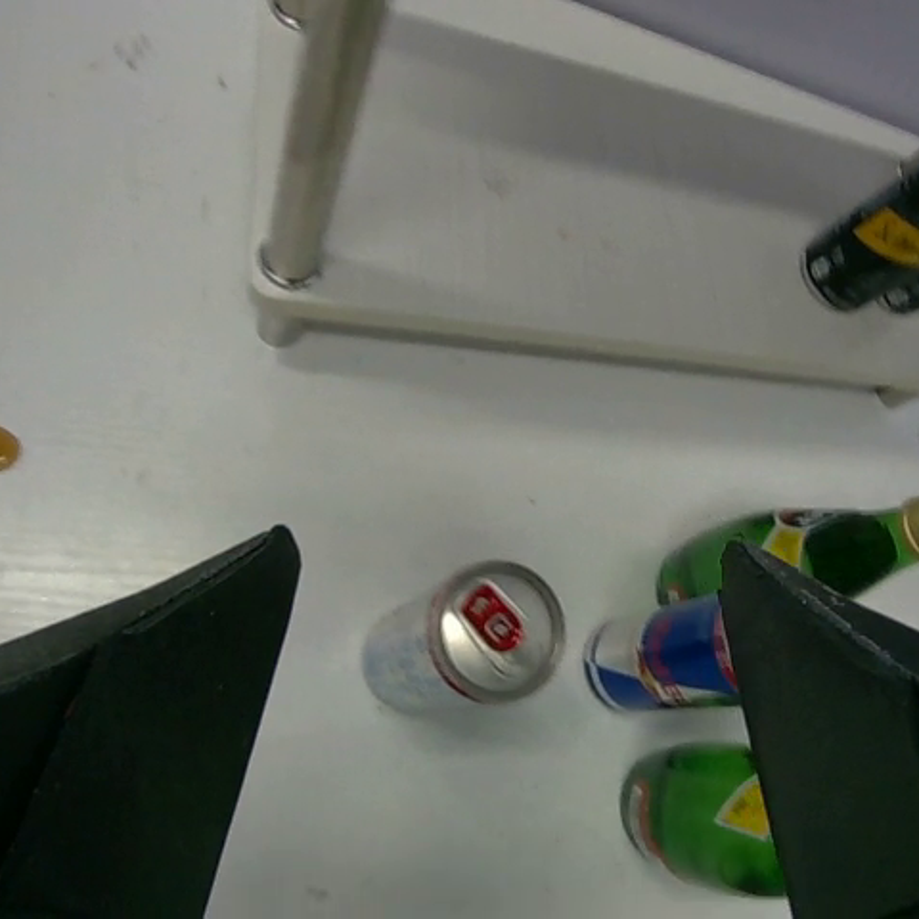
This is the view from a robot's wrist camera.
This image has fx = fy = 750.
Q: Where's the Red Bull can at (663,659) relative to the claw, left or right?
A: Right
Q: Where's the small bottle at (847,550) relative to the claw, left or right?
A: Right
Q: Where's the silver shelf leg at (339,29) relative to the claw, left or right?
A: Left
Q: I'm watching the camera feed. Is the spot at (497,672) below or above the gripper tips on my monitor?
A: Below
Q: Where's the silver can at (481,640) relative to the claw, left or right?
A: Left
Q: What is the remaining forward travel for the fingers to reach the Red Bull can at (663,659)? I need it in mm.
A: 73 millimetres
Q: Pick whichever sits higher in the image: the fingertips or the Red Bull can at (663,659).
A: The fingertips
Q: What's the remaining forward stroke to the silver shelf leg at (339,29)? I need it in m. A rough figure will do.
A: 0.16 metres
